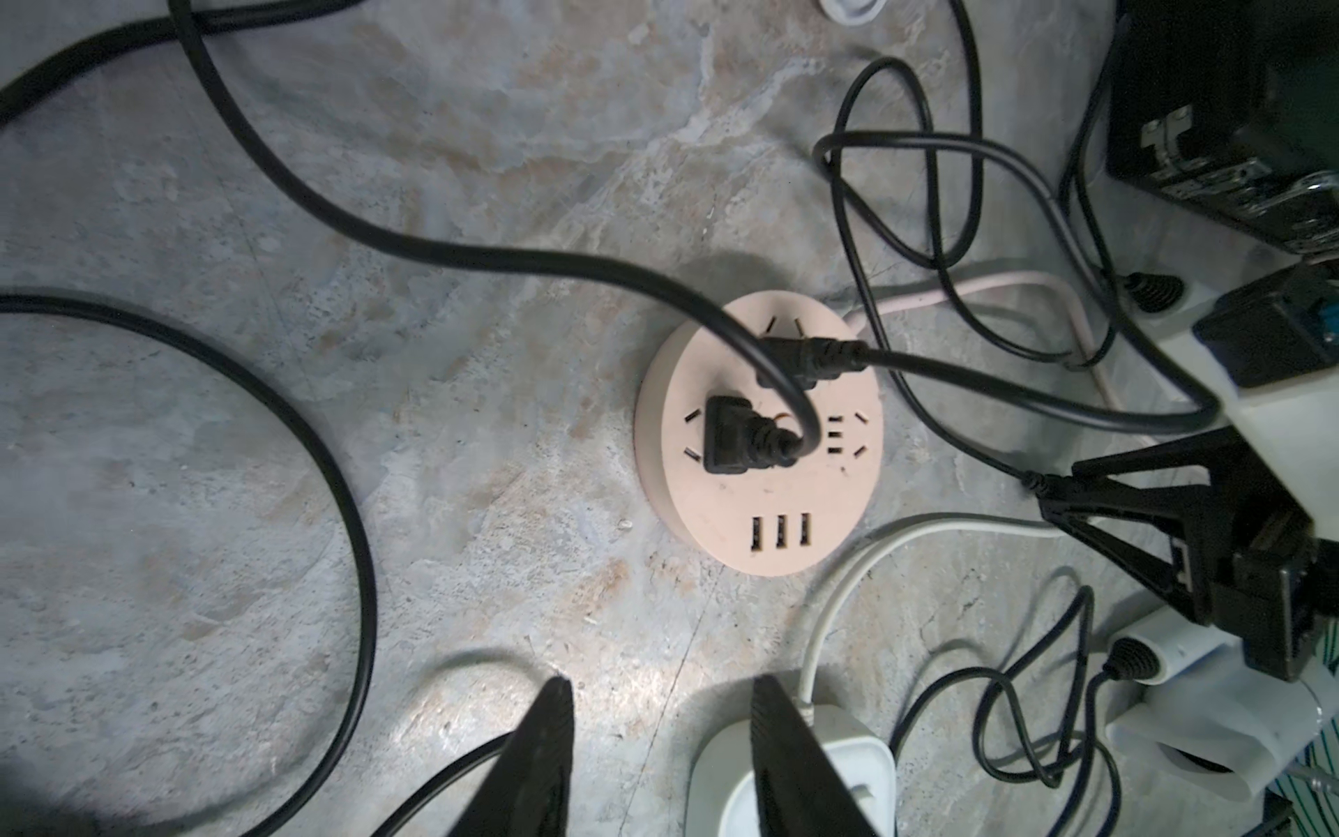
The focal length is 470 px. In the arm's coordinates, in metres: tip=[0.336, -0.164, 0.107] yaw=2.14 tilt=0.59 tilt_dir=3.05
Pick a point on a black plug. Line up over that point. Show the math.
Black plug: pixel (746, 443)
Where the gripper would land: (566, 560)
Gap right in the picture ≈ 0.050 m
Gap up in the picture ≈ 0.045 m
Picture right, in the arm's axes = (cos(yaw), sin(yaw)) = (cos(2.14), sin(2.14)) = (-0.539, 0.842)
Picture up, in the arm's axes = (-sin(yaw), cos(yaw)) = (-0.842, -0.539)
Move = gap right × picture right + gap up × picture up = 0.050 × (-0.539, 0.842) + 0.045 × (-0.842, -0.539) = (-0.065, 0.018) m
New position = tip + move = (0.336, -0.164) + (-0.065, 0.018) = (0.271, -0.146) m
Length of the move = √((-0.065)² + 0.018²) = 0.067 m
Lined up already (within 0.02 m)? 0.067 ≥ 0.02, so no
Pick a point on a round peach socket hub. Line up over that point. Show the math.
Round peach socket hub: pixel (774, 518)
Where the gripper would land: (566, 560)
Gap right in the picture ≈ 0.078 m
Gap up in the picture ≈ 0.015 m
Picture right, in the arm's axes = (cos(yaw), sin(yaw)) = (cos(2.14), sin(2.14)) = (-0.539, 0.842)
Picture up, in the arm's axes = (-sin(yaw), cos(yaw)) = (-0.842, -0.539)
Move = gap right × picture right + gap up × picture up = 0.078 × (-0.539, 0.842) + 0.015 × (-0.842, -0.539) = (-0.055, 0.058) m
New position = tip + move = (0.336, -0.164) + (-0.055, 0.058) = (0.281, -0.106) m
Length of the move = √((-0.055)² + 0.058²) = 0.080 m
Lined up already (within 0.02 m)? 0.080 ≥ 0.02, so no
